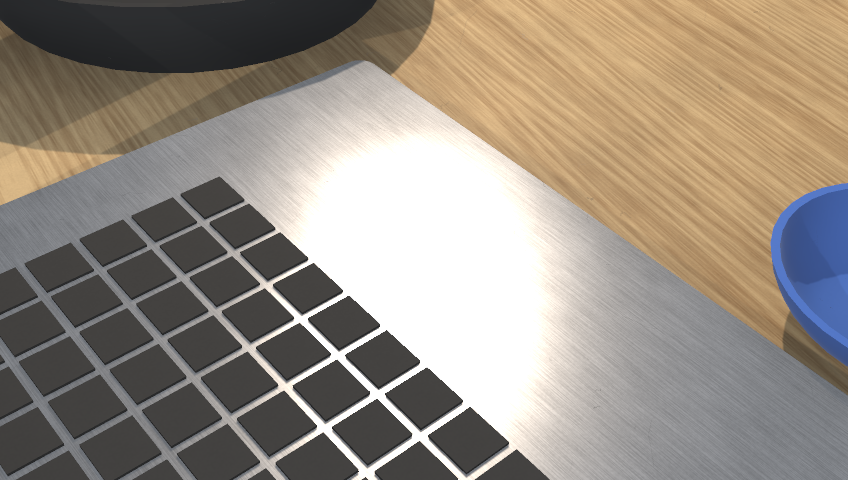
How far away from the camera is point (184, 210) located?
0.350 m

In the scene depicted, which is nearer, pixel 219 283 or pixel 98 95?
pixel 219 283

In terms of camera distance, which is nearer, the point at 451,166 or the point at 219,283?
the point at 219,283

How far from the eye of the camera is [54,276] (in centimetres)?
32.4

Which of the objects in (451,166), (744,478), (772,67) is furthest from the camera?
(772,67)

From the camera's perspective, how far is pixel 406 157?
0.379 m

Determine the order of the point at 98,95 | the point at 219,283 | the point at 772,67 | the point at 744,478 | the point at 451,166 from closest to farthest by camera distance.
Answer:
the point at 744,478, the point at 219,283, the point at 451,166, the point at 98,95, the point at 772,67

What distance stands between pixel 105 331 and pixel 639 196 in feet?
0.653

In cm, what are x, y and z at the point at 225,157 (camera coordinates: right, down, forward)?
(-7.3, -3.0, 37.4)

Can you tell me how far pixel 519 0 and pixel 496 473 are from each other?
28.4 cm

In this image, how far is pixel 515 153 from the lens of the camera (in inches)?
15.87

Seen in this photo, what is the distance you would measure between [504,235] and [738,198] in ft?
0.331

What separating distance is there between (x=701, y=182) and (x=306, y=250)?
0.158 metres

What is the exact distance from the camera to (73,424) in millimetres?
282

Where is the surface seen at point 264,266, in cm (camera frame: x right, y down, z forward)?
(-5.2, 0.9, 33.1)

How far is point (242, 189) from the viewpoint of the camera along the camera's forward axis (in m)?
0.361

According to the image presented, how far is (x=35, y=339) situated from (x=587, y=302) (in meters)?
0.170

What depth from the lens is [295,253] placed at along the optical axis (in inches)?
13.25

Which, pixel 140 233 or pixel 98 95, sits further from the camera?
pixel 98 95

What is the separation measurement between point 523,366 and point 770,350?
77mm

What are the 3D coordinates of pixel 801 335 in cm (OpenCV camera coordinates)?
(12.4, 3.1, 33.6)

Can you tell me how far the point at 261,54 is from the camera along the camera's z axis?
1.434 ft

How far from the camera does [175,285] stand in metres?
0.323
